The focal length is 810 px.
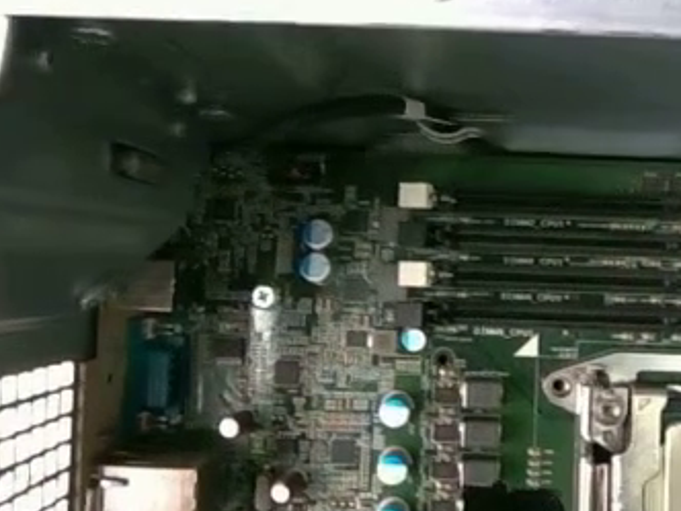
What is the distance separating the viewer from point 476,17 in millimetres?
76

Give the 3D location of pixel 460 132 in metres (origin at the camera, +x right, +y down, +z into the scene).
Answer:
(0.030, -0.031, 0.201)

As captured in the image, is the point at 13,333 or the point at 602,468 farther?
the point at 602,468

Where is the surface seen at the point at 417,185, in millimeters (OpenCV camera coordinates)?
(20, -18, 206)

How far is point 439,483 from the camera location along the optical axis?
222 mm

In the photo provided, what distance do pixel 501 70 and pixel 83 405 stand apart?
12.4 centimetres

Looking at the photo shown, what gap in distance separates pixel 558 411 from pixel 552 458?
0.013 metres

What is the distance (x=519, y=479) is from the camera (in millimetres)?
219

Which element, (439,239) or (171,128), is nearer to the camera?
(171,128)

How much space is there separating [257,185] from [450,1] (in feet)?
0.519

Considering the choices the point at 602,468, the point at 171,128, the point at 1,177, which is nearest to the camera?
the point at 1,177

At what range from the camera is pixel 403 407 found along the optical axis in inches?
8.50

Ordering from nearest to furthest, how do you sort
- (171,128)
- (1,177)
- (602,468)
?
(1,177)
(171,128)
(602,468)

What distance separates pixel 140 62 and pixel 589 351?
14.0 centimetres

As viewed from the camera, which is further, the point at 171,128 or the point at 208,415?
the point at 208,415

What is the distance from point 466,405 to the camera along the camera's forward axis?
21.5 centimetres

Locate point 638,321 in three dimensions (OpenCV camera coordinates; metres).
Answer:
(0.081, 0.018, 0.214)

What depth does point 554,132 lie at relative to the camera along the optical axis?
196 mm

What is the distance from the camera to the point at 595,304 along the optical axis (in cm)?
21.6

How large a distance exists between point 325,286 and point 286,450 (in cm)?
4.6

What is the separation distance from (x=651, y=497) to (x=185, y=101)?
0.502 feet

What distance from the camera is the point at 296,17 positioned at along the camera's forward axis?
7.9 cm

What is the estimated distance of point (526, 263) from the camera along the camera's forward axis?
8.59 inches
